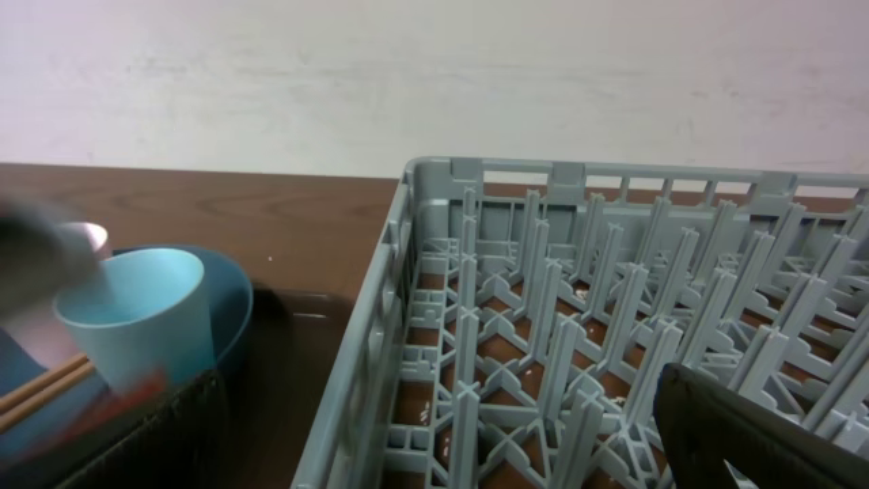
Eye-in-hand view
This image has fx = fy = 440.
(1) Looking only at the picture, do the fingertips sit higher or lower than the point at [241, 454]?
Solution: Higher.
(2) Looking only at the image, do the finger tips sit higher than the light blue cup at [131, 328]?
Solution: No.
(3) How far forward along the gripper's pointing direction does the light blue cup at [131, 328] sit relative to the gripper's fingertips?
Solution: Around 11.6 cm.
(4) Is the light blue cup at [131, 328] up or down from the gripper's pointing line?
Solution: Down.
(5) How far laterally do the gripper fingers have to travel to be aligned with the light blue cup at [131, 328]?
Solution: Left by 15.7 cm.
